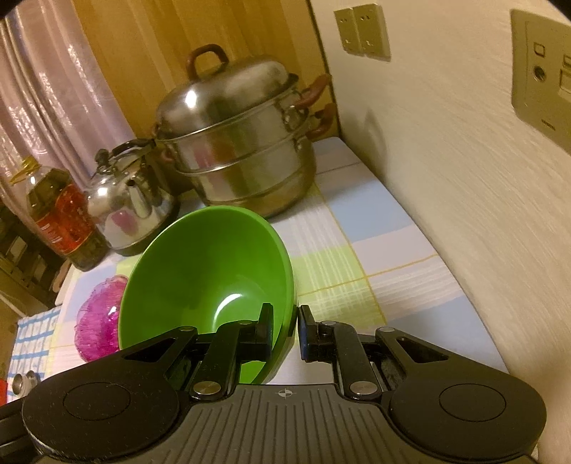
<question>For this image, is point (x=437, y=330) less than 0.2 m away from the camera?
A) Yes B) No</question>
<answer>B</answer>
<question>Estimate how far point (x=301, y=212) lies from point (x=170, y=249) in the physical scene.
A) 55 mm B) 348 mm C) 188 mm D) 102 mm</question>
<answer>B</answer>
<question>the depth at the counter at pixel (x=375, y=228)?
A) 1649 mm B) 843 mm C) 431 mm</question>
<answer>C</answer>
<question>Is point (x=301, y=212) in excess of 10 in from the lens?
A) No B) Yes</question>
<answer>B</answer>
